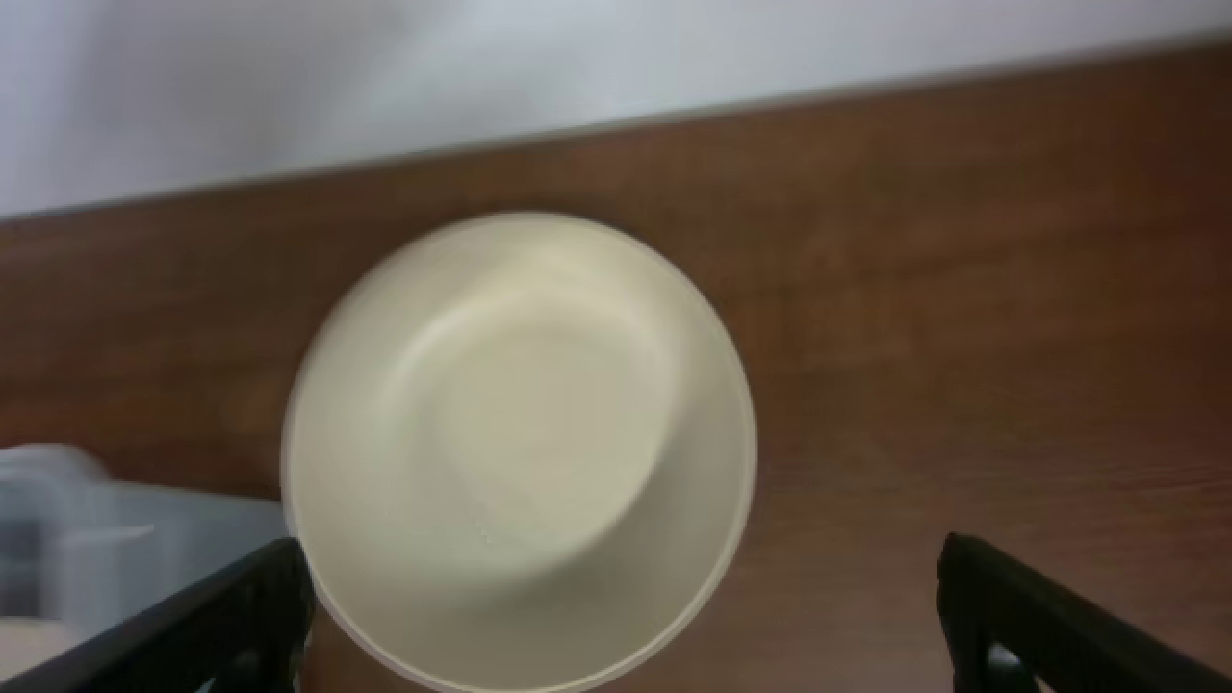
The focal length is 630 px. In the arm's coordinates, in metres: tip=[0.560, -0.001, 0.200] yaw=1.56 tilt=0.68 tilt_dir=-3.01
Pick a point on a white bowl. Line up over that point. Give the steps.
White bowl: pixel (520, 451)
Going straight down, the gripper lands at: (661, 523)
Offset right in the image ≈ -0.068 m
Offset up in the image ≈ 0.033 m
Image right, in the arm's axes = (cos(yaw), sin(yaw)) = (cos(1.56), sin(1.56)) = (0.011, 1.000)
Image up, in the arm's axes = (-sin(yaw), cos(yaw)) = (-1.000, 0.011)
Move = offset right × image right + offset up × image up = -0.068 × (0.011, 1.000) + 0.033 × (-1.000, 0.011) = (-0.034, -0.068) m
Target = tip + move = (0.560, -0.001) + (-0.034, -0.068) = (0.526, -0.069) m
Distance to move = √((-0.034)² + (-0.068)²) = 0.076 m
Lined up before moving (within 0.02 m)? 0.076 ≥ 0.02, so no
